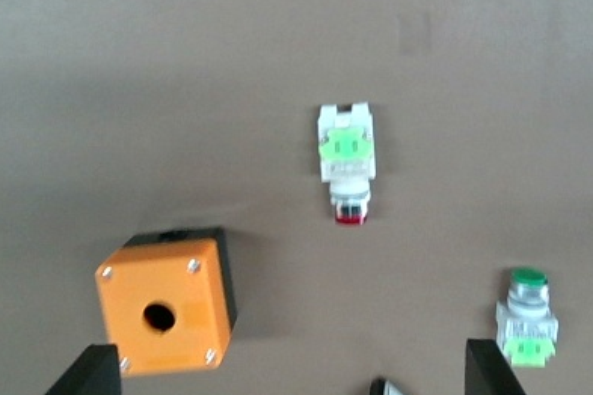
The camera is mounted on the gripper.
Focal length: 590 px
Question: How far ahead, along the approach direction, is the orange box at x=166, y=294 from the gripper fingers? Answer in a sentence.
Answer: Measured along the approach axis, the fingertips are short of the orange box at x=166, y=294 by 206 mm.

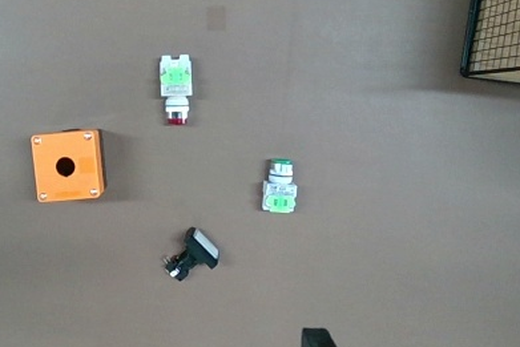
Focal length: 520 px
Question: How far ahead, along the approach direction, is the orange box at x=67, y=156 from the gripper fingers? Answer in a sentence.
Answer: Measured along the approach axis, the fingertips are short of the orange box at x=67, y=156 by 421 mm.

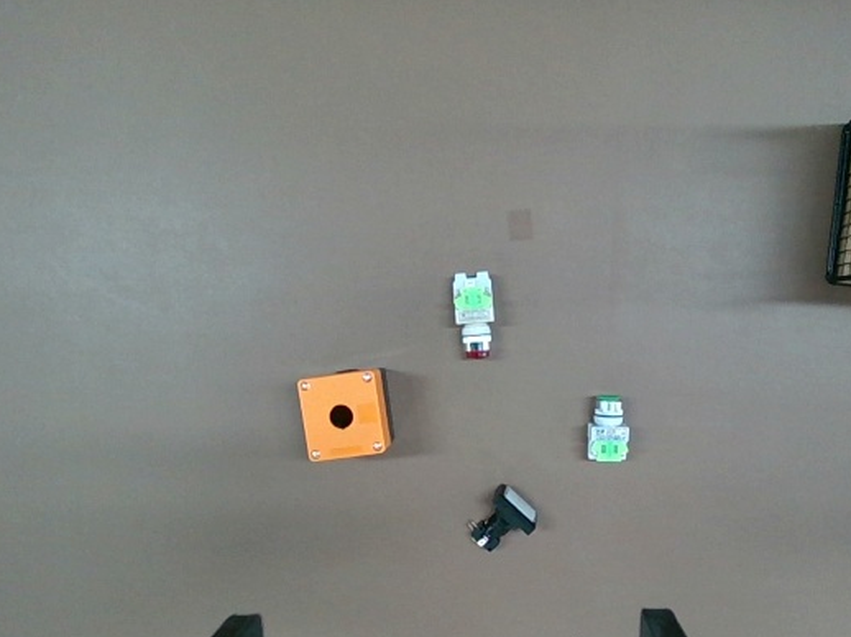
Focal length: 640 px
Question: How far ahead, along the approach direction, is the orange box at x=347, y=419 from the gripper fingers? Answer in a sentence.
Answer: Measured along the approach axis, the fingertips are short of the orange box at x=347, y=419 by 426 mm.

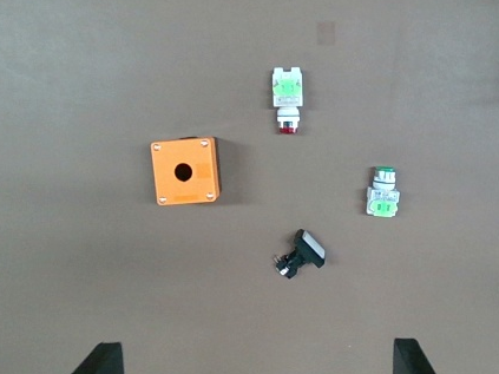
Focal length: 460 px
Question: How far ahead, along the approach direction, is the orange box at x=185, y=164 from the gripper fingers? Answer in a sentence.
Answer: Measured along the approach axis, the fingertips are short of the orange box at x=185, y=164 by 394 mm.

